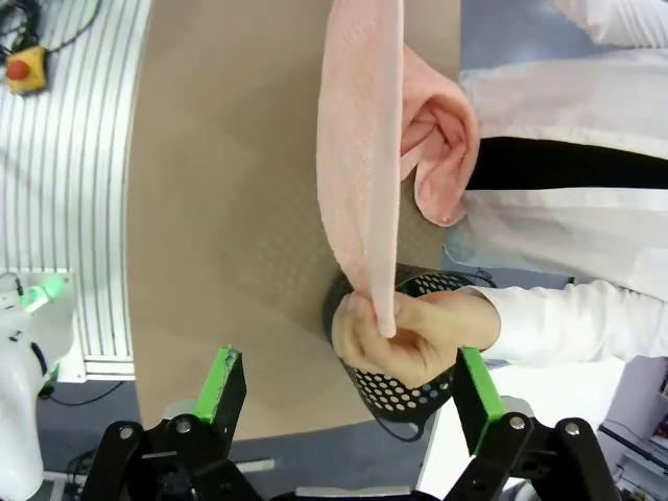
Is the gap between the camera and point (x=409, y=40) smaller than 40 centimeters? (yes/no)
no
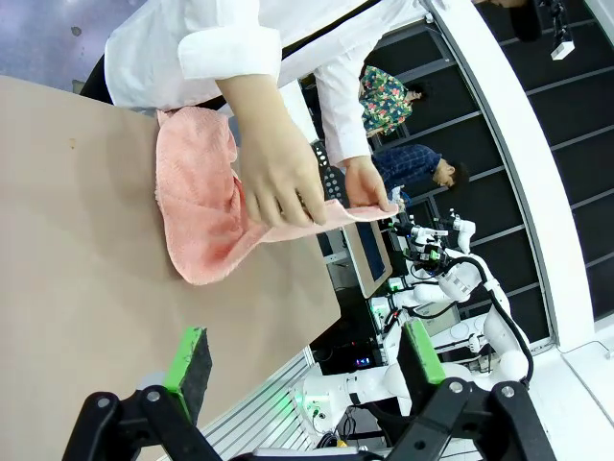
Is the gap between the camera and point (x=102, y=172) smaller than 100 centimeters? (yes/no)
yes
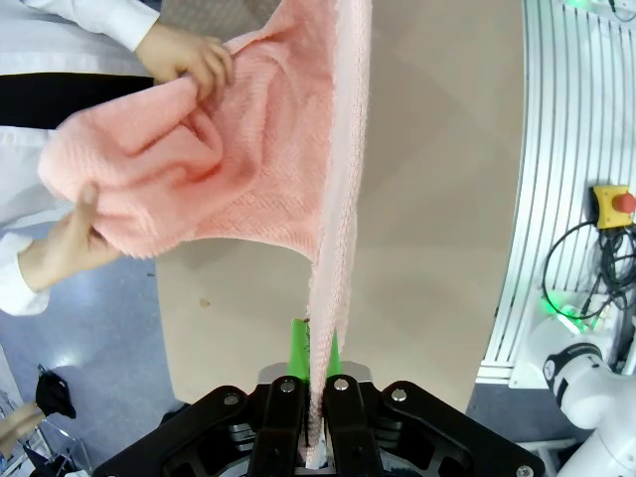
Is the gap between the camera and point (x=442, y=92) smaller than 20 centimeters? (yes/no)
no
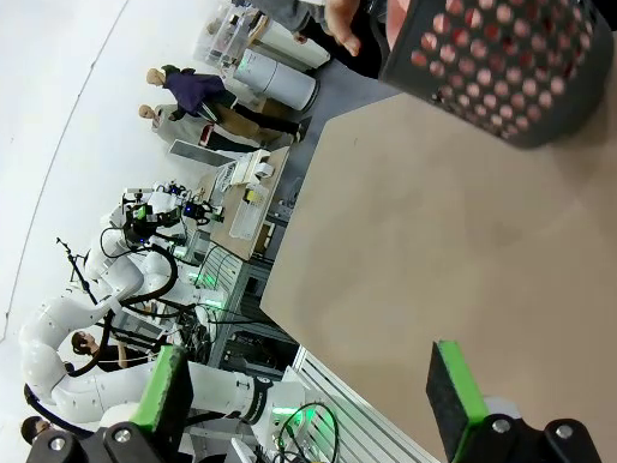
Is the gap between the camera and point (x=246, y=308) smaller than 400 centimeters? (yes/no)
yes
